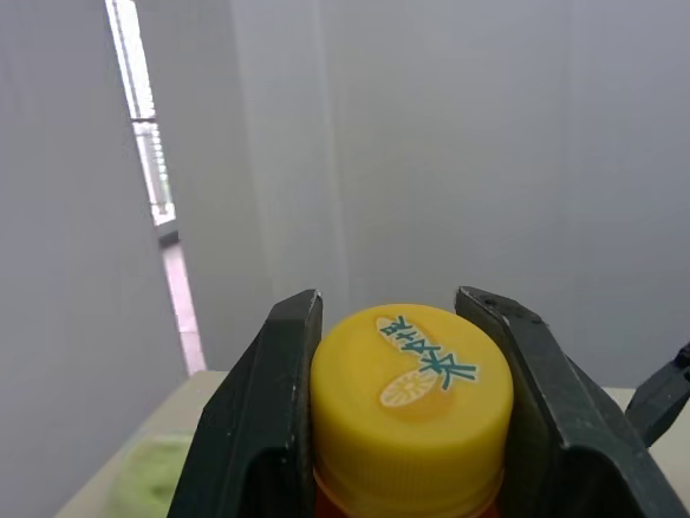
what is distance of the yellow cap at (412,382) to the camera
Report lengths in cm. Just the number. 6.8
Between pixel (122,138) and pixel (460,489), which is nearer the lens? pixel (460,489)
Nearer to camera: pixel (321,155), or pixel (488,432)? pixel (488,432)
How far back from the lens is pixel (356,56)? Report lengths in cm. Just the number. 82.6
What distance separates pixel (351,95) from the camera? Report lengths in cm. Just the number. 84.6
Tell me the distance from the camera to pixel (463,115). Report lengths in cm. Just the number. 81.7
